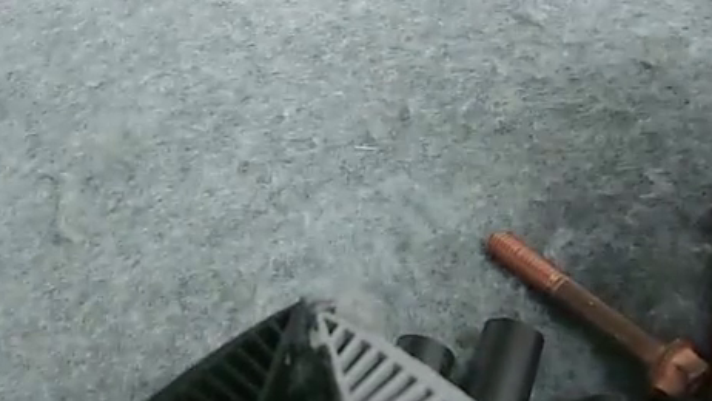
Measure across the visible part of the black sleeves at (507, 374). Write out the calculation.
Actual span ~ 1.8 cm
Edges: (468, 363), (533, 382)
Span in pixels = sqrt((533 - 468)**2 + (382 - 363)**2) = 68 px
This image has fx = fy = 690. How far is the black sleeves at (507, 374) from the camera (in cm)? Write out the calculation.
Distance = focal length * actual span / span in pixels = 690 * 1.8 / 68 = 18.3 cm
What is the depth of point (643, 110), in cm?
26.1
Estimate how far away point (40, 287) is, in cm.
26.1
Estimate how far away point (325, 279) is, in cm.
23.7
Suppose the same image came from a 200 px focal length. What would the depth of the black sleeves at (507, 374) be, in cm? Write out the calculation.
Distance = focal length * actual span / span in pixels = 200 * 1.8 / 68 = 5.3 cm
